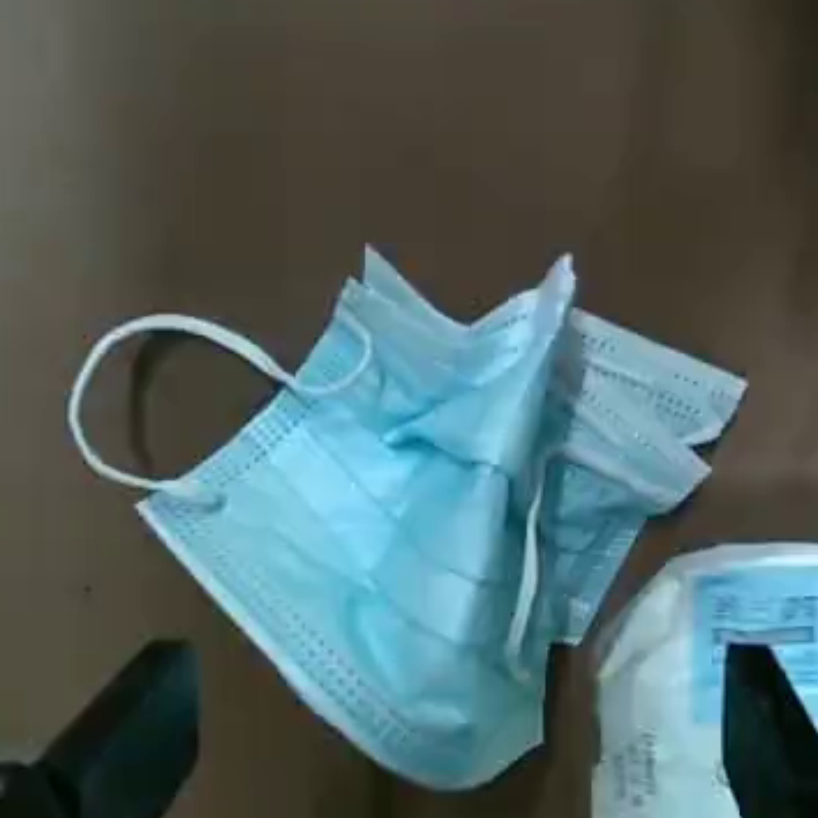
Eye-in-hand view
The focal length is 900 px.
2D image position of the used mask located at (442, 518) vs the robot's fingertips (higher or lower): higher
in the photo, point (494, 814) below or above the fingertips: below
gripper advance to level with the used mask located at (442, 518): 0.032 metres
